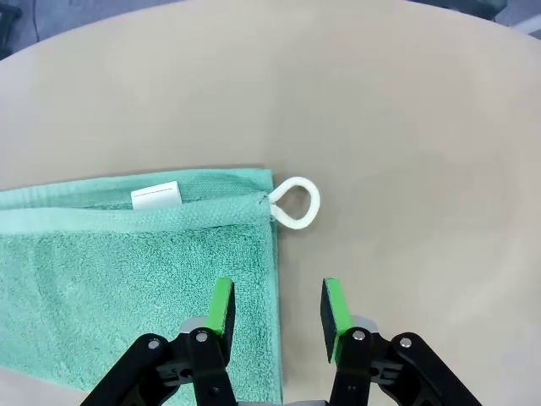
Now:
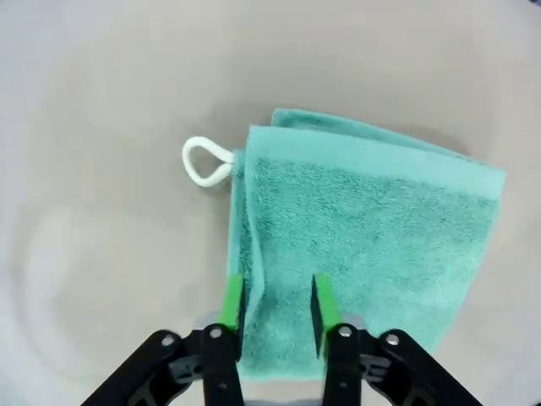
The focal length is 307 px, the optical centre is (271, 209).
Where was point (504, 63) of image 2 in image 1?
[263, 103]
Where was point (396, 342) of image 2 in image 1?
on the gripper
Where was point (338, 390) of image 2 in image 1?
on the gripper
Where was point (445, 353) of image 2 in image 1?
out of view
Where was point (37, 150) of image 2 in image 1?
out of view
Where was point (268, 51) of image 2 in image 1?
[27, 155]
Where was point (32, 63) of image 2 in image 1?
out of view
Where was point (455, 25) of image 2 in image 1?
[179, 79]
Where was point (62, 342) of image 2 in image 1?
out of view
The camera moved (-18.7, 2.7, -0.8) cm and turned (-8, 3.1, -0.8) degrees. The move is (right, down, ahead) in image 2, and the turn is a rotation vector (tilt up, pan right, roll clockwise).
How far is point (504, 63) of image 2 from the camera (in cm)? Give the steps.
Match in image 1: (263, 103)
Lens distortion: too large to triangulate
Estimated depth ≈ 16.3 cm
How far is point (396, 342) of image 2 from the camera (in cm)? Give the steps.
Match in image 1: it moves with the camera, so can't triangulate
Estimated depth ≈ 9.3 cm
